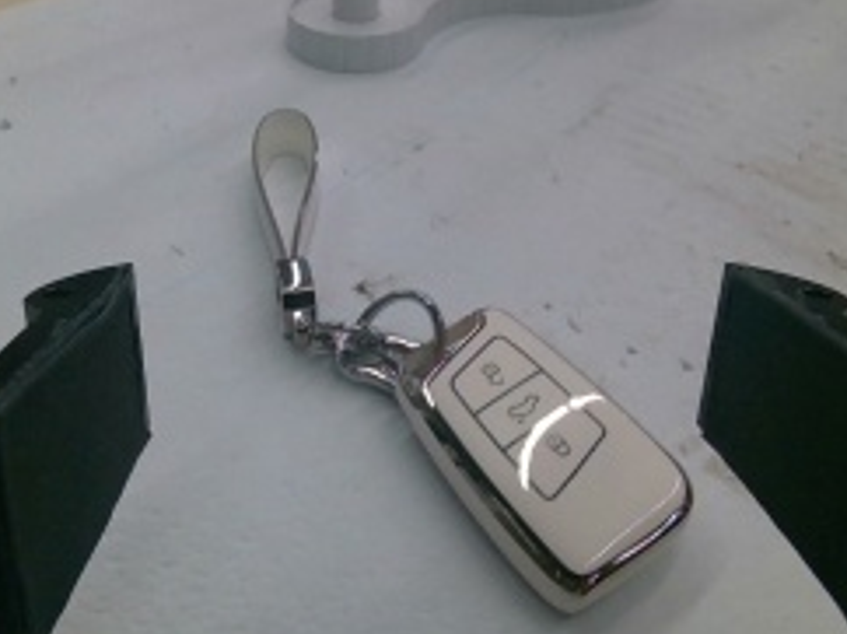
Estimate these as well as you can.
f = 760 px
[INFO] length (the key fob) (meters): 0.06
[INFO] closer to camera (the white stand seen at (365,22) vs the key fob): key fob
